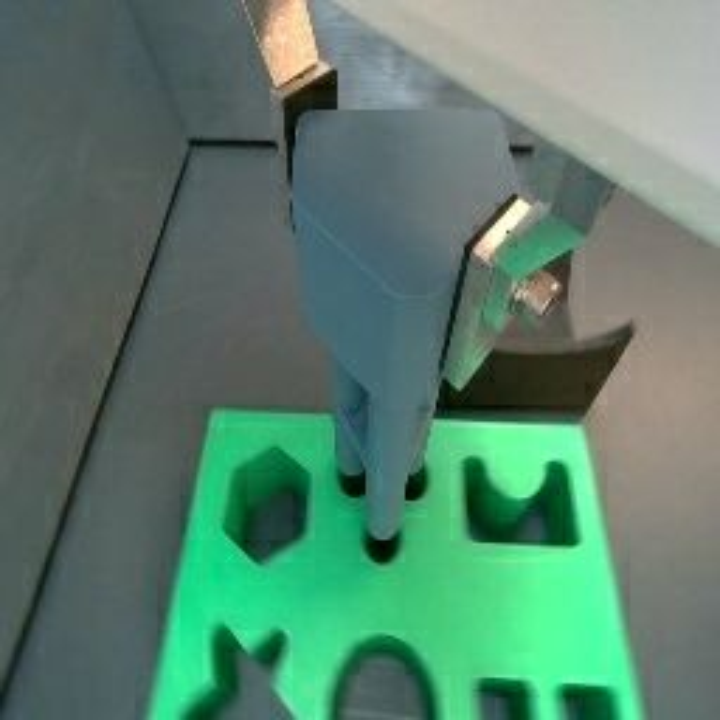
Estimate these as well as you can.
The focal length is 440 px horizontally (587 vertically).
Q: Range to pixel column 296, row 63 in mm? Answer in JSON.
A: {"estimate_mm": 136}
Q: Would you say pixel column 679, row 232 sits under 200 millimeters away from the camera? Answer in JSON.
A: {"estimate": false}
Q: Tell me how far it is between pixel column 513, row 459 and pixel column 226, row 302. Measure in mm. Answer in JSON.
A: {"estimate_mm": 257}
